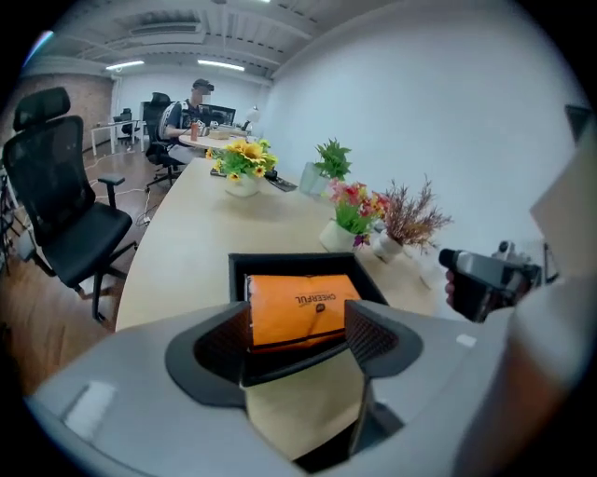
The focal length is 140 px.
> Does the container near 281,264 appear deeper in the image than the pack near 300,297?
yes
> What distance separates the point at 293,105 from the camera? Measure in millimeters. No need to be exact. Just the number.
1967
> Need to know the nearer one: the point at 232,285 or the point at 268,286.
point at 232,285
